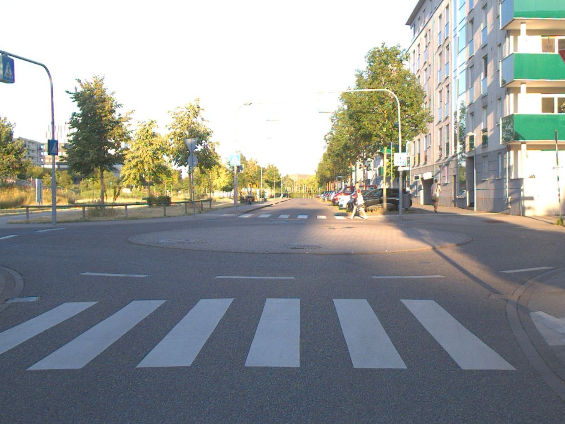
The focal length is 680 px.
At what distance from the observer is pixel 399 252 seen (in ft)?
57.3

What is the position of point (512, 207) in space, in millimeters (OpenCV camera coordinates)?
(11810, -209, 34147)

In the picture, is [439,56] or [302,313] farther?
[439,56]

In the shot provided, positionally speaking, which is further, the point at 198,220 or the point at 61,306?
the point at 198,220

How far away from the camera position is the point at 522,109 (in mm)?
32574

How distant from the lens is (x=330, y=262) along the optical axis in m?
15.3

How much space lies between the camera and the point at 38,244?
20.3 m

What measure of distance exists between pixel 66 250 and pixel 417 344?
13279 mm

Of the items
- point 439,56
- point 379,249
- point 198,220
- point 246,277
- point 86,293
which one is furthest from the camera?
point 439,56

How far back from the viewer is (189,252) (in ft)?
57.0

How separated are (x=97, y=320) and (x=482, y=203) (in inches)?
1357

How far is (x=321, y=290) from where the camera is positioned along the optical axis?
1099 cm

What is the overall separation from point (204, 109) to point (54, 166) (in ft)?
54.4

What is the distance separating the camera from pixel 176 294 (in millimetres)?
10893

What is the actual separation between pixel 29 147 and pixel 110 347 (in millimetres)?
46738

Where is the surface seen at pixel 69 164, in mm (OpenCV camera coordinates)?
(-10269, -2208, 33341)

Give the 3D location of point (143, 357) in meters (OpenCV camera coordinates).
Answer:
(-1.36, 1.35, 6.73)

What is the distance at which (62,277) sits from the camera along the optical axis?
13.5m

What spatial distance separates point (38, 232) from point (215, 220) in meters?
9.02

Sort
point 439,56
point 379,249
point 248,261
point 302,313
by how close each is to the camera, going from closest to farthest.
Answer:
1. point 302,313
2. point 248,261
3. point 379,249
4. point 439,56

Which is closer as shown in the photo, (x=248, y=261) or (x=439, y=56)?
(x=248, y=261)

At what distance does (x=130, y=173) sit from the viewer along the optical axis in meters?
52.5

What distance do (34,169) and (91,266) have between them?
38509mm
